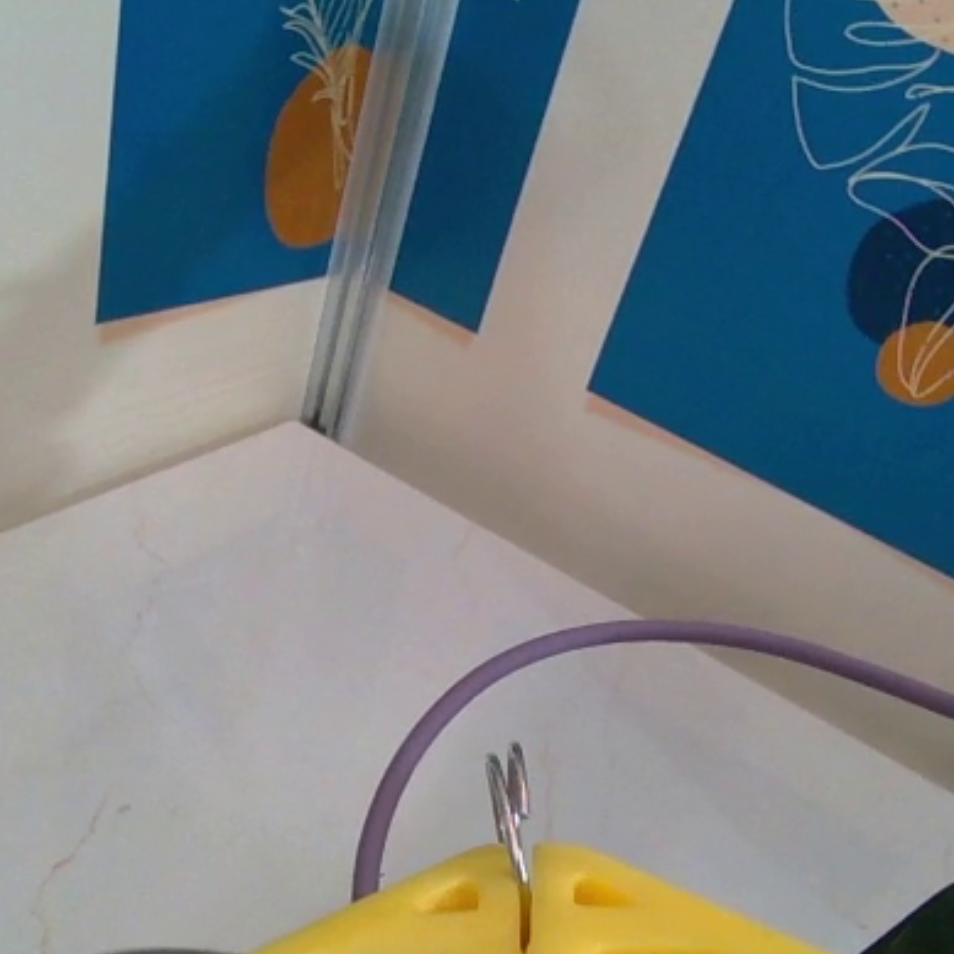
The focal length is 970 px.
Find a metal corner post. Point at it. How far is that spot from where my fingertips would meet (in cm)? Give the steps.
Where the fingertips would meet: at (530, 896), depth ≈ 9.4 cm
Metal corner post: at (371, 185), depth ≈ 81.5 cm
Ahead = object depth − fingertip depth = 81.5 − 9.4 = 72.1 cm
Right of the fingertips ≈ -12.2 cm
Down from the fingertips ≈ -33.4 cm
Straight-line distance = √(ahead² + right² + down²) = √(72.1² + (-12.2)² + (-33.4)²) = 80.4 cm
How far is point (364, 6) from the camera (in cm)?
72.2
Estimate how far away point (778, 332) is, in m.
0.72
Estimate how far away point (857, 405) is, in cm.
71.5
